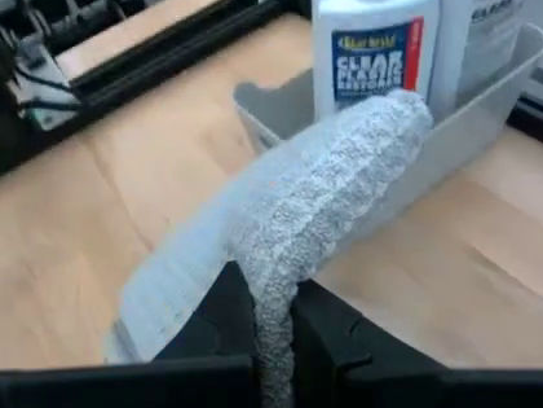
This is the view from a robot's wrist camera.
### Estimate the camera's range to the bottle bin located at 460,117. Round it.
11 inches.

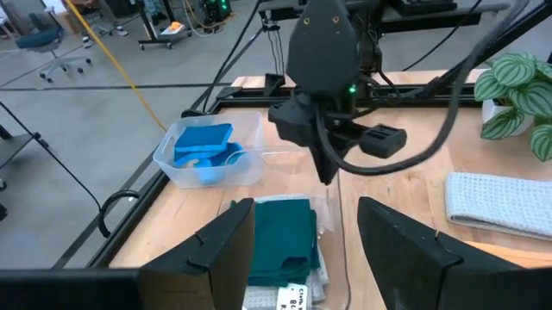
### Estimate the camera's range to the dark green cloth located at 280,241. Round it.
14 inches.

